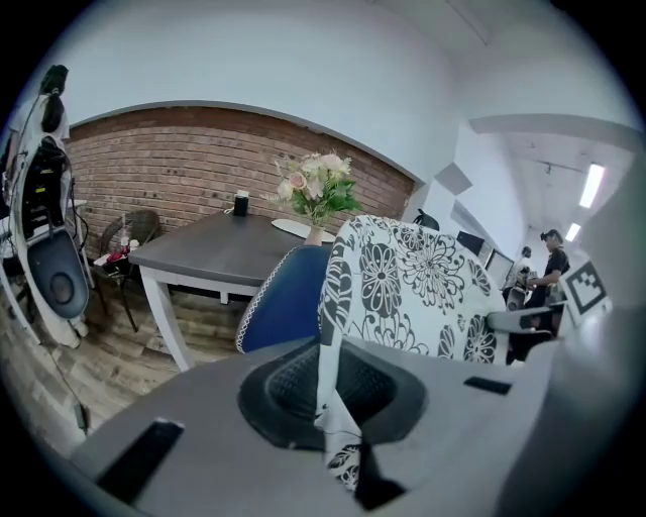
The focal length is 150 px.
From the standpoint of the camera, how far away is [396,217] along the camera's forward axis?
4.322 ft

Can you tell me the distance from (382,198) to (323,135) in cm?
67.3

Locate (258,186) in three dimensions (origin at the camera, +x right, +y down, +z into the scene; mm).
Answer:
(-462, -516, 972)

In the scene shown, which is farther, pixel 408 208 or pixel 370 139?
pixel 408 208

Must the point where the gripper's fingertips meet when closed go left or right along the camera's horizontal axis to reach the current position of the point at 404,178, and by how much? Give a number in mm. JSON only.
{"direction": "right", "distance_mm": 680}

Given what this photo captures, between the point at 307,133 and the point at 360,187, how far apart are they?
1.803 feet

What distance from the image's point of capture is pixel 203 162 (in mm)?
788

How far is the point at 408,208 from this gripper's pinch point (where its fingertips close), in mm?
1505

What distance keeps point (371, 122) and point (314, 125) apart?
0.42m

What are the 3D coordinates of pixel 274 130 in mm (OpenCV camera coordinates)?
(-324, -831, 787)

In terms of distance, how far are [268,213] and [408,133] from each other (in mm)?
1280

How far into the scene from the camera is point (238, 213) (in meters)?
0.92

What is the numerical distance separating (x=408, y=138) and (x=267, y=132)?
105.9cm

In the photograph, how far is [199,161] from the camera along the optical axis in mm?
775

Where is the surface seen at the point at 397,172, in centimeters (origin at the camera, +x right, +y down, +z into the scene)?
(60.7, -72.4, 109.8)

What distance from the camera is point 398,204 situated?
125.0 cm

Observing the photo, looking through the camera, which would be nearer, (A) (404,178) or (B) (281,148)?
(B) (281,148)

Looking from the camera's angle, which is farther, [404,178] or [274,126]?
[404,178]

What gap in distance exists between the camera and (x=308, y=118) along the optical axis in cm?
77.5

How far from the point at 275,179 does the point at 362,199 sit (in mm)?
688

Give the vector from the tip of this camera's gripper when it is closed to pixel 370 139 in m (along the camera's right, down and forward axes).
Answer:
(0.329, -0.916, 0.801)

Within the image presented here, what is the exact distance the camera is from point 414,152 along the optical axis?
3.292 ft

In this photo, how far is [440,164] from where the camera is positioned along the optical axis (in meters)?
0.99

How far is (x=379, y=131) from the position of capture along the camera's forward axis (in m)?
0.89
